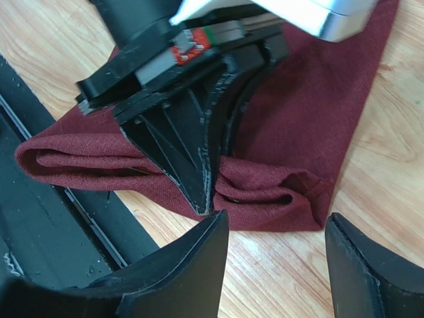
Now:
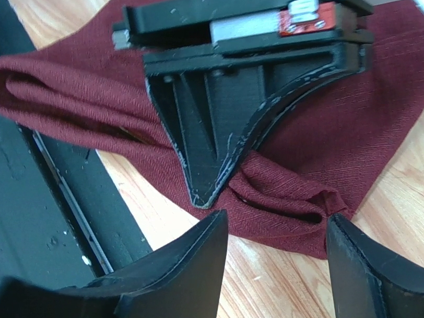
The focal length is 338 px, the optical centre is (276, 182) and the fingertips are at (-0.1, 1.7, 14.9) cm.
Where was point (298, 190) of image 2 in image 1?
[269, 179]
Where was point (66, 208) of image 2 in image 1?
[97, 242]
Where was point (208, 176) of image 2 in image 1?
[198, 188]
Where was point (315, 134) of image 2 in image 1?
[287, 126]
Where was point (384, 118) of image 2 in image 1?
[339, 99]
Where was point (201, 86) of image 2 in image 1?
[163, 118]
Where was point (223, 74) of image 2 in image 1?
[172, 104]
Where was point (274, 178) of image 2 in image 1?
[247, 174]
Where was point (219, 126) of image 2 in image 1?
[188, 145]
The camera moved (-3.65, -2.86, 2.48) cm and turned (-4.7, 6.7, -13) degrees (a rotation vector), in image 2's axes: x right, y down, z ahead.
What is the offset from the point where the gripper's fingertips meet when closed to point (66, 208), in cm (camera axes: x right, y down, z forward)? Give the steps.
Match in image 1: (97, 242)
Lens distortion: small
Corrected for the turn = (97, 242) rotated by (4.7, -6.7, 13) degrees = (38, 168)
Parallax in y = 168 - 208 = -40 px
Pixels from centre = 168 - 182 = -14 px
Depth = (focal length * move down - pixels from centre * move ahead) / parallax = (338 * (-2.86) - (-14) * 2.48) / (-40) = (-966.68 - (-34.72)) / (-40) = -931.96 / (-40) = 23.3 cm
Right of the camera = (x - centre x) * depth / focal length = (66 - 276) * 23.3 / 338 = -14.5 cm
Down from the camera = (y - centre y) * depth / focal length = (208 - 182) * 23.3 / 338 = 1.8 cm
From the fingertips = (right, down, depth) - fingertips = (-14.5, 1.8, 23.3) - (-0.1, 1.7, 14.9) = (-14.4, 0.1, 8.4) cm
Is that point where the fingertips would close? no
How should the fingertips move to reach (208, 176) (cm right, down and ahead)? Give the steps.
Match in image 1: (198, 188)
Lens distortion: small
Corrected for the turn = (198, 188) rotated by (4.7, -6.7, 13) degrees = (159, 137)
Parallax in x = 159 - 208 = -49 px
Pixels from centre = 159 - 276 = -117 px
Depth = (focal length * move right - pixels from centre * move ahead) / parallax = (338 * (-3.65) - (-117) * 2.48) / (-49) = (-1233.7 - (-290.16)) / (-49) = -943.54 / (-49) = 19.3 cm
Right of the camera = (x - centre x) * depth / focal length = (208 - 276) * 19.3 / 338 = -3.9 cm
Down from the camera = (y - centre y) * depth / focal length = (176 - 182) * 19.3 / 338 = -0.3 cm
From the fingertips = (right, down, depth) - fingertips = (-3.9, -0.3, 19.3) - (-0.1, 1.7, 14.9) = (-3.8, -2.0, 4.4) cm
Is that point where the fingertips would close? no
